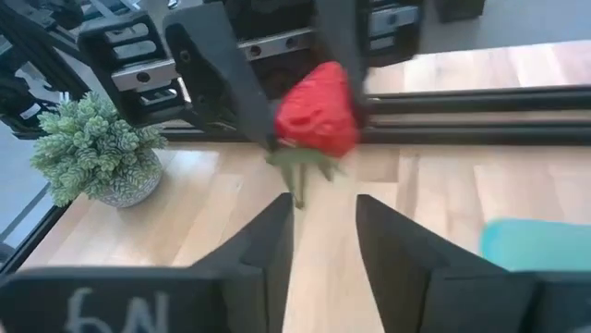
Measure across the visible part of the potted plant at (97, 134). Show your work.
Physical size ≈ 12.3 cm
Opposite edges: (96, 93), (101, 200)
Size in pixels = √((101 − 96)² + (200 − 93)²) = 107 px
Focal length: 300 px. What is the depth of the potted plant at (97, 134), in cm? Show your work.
Distance from the camera = focal length × physical size / size in pixels = 300 × 12.3 / 107 = 34.5 cm
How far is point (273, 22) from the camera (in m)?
0.161
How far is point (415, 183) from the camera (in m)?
0.324
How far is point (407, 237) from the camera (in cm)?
7.3
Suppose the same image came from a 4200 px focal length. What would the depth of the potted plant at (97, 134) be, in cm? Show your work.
Distance from the camera = focal length × physical size / size in pixels = 4200 × 12.3 / 107 = 482.8 cm
